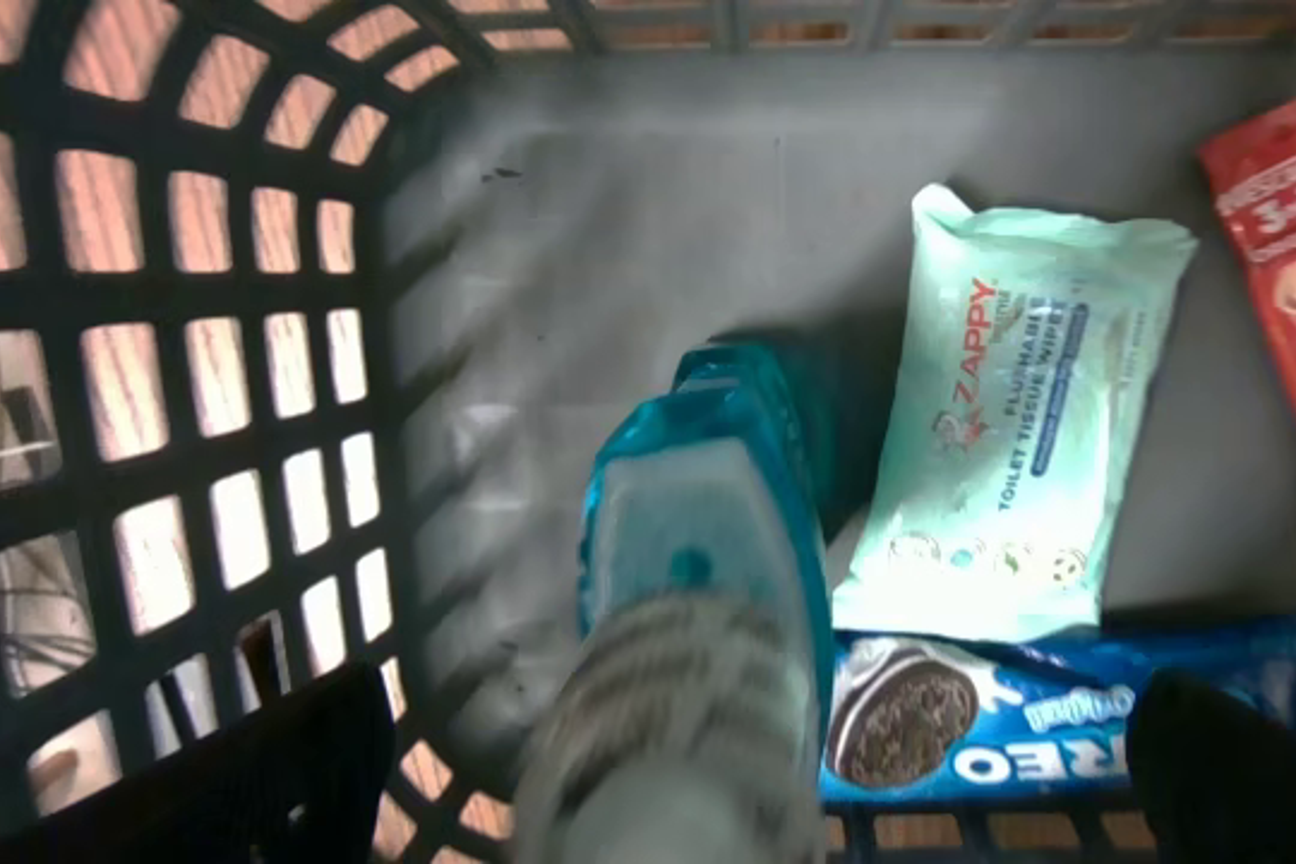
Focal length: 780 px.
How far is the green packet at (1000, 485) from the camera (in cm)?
22.6
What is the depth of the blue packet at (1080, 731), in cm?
24.7
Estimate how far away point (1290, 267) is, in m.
0.224
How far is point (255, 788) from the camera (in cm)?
7.4
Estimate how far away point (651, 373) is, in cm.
24.1
